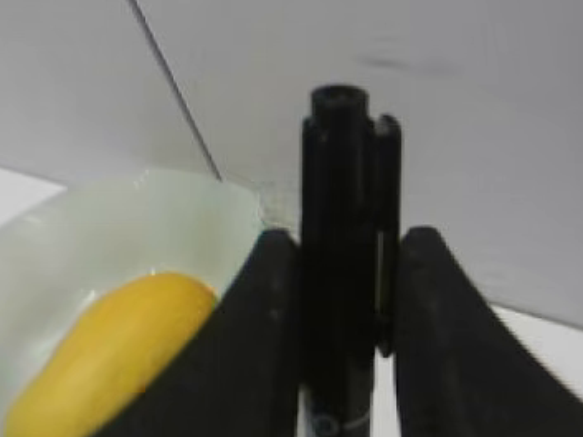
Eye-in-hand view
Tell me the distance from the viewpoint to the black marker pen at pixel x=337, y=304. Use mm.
About 112 millimeters.
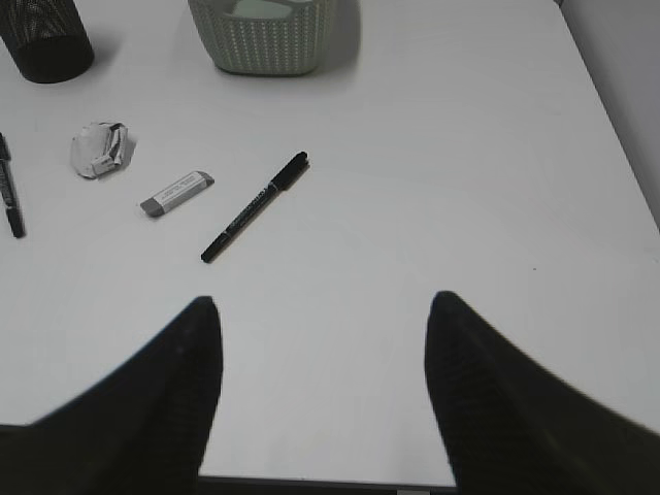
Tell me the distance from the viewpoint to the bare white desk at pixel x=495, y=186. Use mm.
About 452 millimeters.
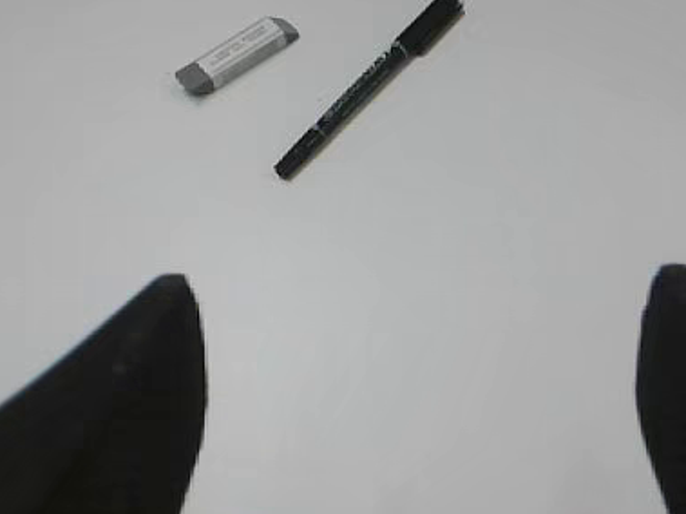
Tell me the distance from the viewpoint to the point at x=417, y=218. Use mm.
About 397 millimeters.
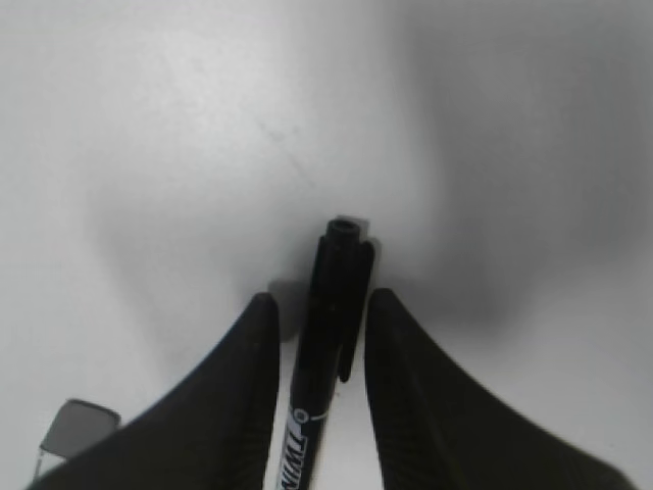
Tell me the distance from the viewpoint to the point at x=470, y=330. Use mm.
About 124 millimeters.
